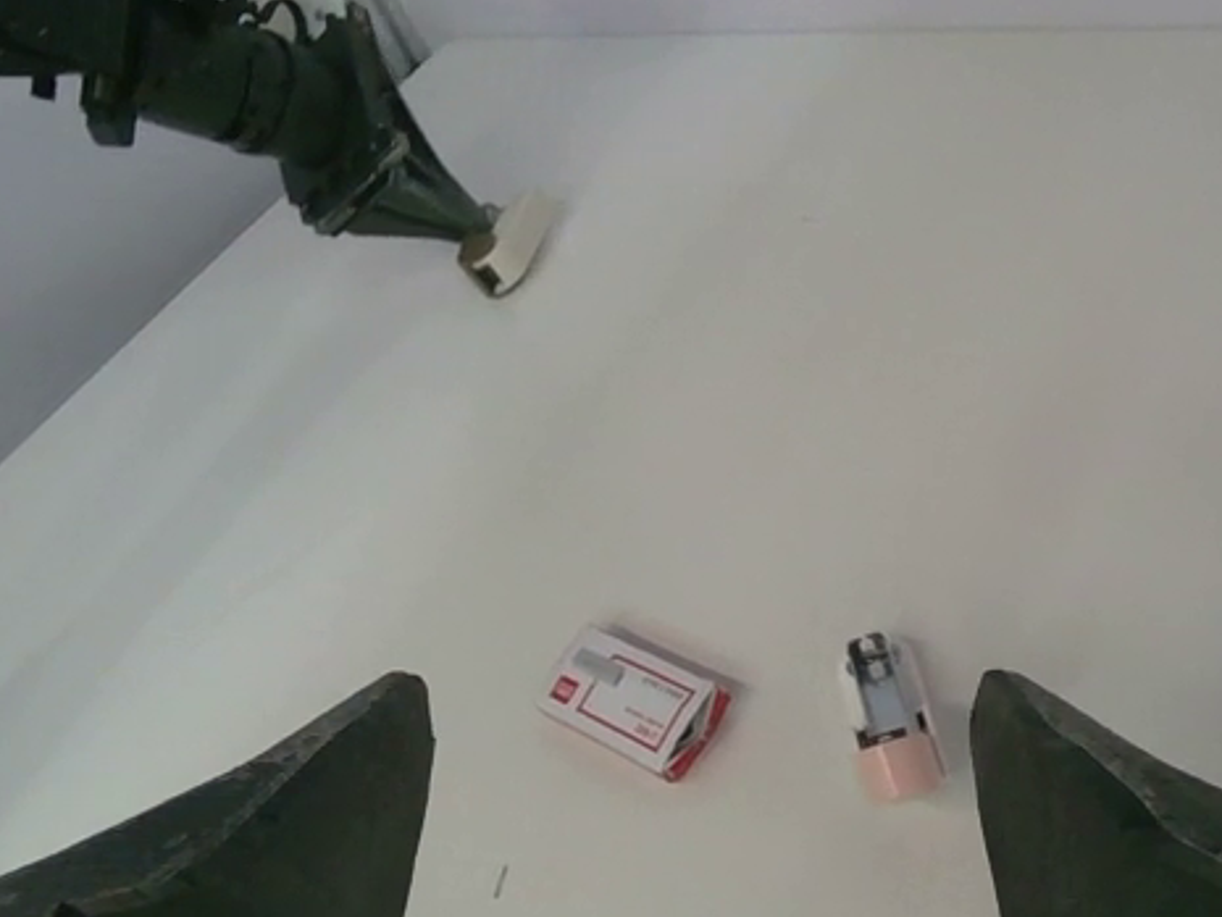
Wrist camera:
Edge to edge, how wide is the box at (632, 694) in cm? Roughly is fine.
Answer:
~4 cm
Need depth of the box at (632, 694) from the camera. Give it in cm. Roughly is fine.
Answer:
~42 cm
